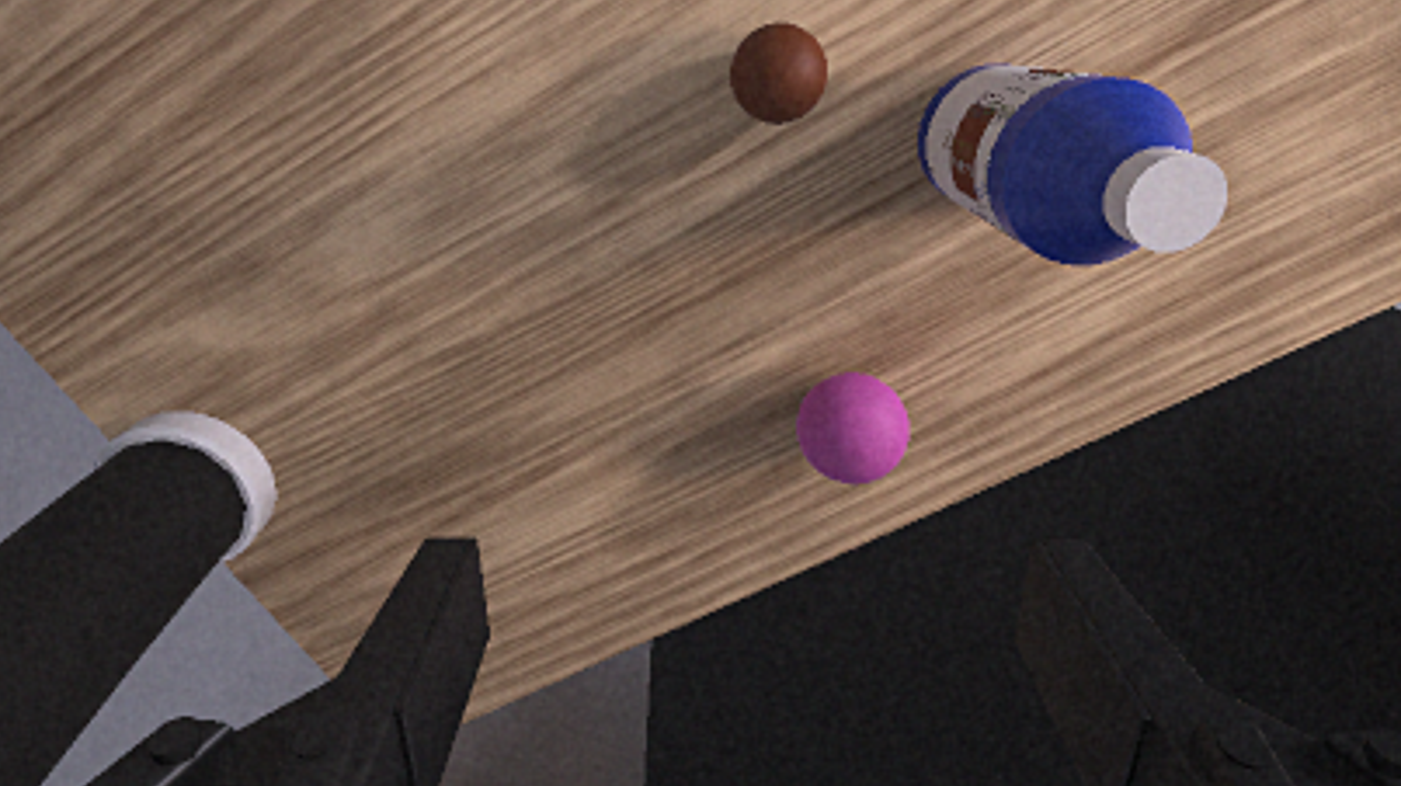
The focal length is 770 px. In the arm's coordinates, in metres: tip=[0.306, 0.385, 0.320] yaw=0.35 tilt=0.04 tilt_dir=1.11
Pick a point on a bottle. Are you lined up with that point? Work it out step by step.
Bottle: at (1072, 161)
Going straight down, the gripper lands at: (703, 198)
Gap right in the picture ≈ 0.118 m
Gap up in the picture ≈ 0.037 m
Picture right, in the arm's axes = (cos(yaw), sin(yaw)) = (cos(0.35), sin(0.35)) = (0.939, 0.343)
Picture up, in the arm's axes = (-sin(yaw), cos(yaw)) = (-0.343, 0.939)
Move = gap right × picture right + gap up × picture up = 0.118 × (0.939, 0.343) + 0.037 × (-0.343, 0.939) = (0.098, 0.075) m
Goal = tip + move = (0.306, 0.385) + (0.098, 0.075) = (0.404, 0.460) m
Distance to move = √(0.098² + 0.075²) = 0.123 m
Lined up (within 0.02 m)? 0.123 ≥ 0.02, so no
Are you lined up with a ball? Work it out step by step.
Ball: at (776, 74)
Going straight down, the gripper lands at: (703, 198)
Gap right in the picture ≈ 0.030 m
Gap up in the picture ≈ 0.061 m
Picture right, in the arm's axes = (cos(yaw), sin(yaw)) = (cos(0.35), sin(0.35)) = (0.939, 0.343)
Picture up, in the arm's axes = (-sin(yaw), cos(yaw)) = (-0.343, 0.939)
Move = gap right × picture right + gap up × picture up = 0.030 × (0.939, 0.343) + 0.061 × (-0.343, 0.939) = (0.007, 0.068) m
Goal = tip + move = (0.306, 0.385) + (0.007, 0.068) = (0.313, 0.453) m
Distance to move = √(0.007² + 0.068²) = 0.068 m
Lined up (within 0.02 m)? 0.068 ≥ 0.02, so no
